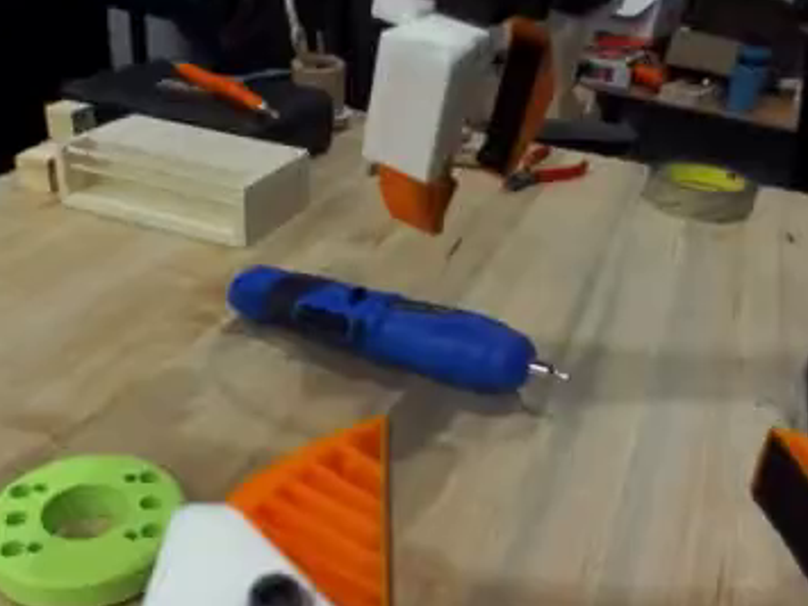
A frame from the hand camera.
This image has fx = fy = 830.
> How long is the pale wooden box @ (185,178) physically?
Probably 21.3 cm.
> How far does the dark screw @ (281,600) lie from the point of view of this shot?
15.6 cm, roughly.
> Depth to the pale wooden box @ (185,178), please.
It's roughly 67.3 cm from the lens.
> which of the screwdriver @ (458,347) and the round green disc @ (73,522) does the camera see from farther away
The screwdriver, I'd say.
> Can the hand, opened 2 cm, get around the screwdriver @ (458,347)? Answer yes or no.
No
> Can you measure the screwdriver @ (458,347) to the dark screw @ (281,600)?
34.9 cm or so.
